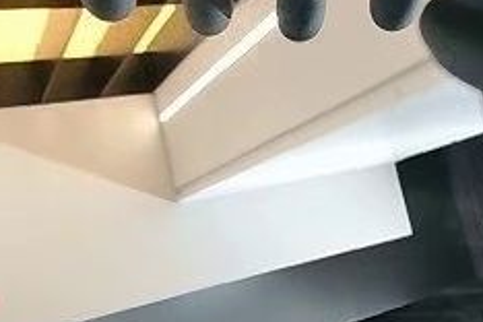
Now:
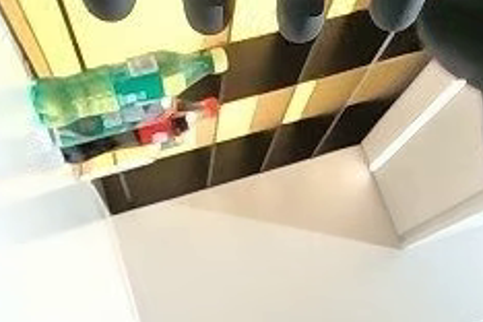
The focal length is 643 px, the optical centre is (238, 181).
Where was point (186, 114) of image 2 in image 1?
out of view
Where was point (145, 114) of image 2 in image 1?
out of view
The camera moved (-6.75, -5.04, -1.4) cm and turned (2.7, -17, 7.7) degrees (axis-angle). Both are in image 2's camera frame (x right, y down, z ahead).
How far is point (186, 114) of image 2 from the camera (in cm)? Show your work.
Match in image 1: out of view, so can't triangulate
Estimated depth: about 87.5 cm
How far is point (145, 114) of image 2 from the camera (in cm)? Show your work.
Match in image 1: out of view, so can't triangulate
Estimated depth: about 78.9 cm
